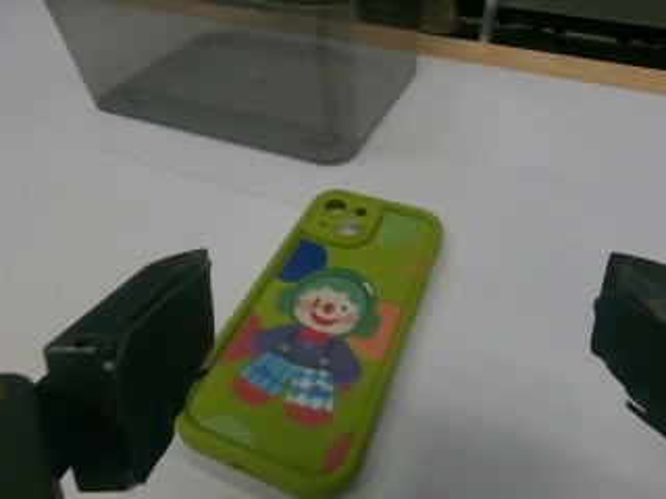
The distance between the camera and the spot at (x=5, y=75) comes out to 41.0 cm.
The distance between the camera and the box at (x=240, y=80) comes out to 27.8 cm.
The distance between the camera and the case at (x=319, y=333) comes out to 19.7 cm.
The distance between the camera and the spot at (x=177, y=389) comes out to 7.8 cm.
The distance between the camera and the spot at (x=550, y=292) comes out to 21.8 cm.
